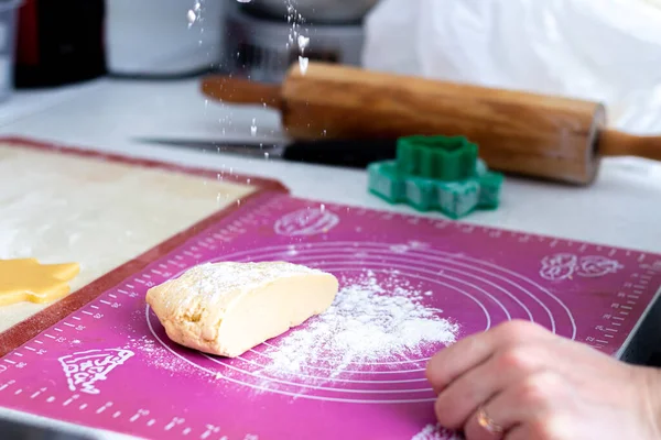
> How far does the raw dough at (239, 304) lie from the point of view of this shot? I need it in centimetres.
86.5
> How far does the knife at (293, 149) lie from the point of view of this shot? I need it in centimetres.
122.1
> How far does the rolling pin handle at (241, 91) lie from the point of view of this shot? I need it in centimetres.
127.1
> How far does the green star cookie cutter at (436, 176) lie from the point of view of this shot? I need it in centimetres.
111.3
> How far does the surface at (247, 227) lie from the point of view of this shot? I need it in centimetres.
106.4
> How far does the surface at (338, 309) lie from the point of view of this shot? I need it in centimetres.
93.2
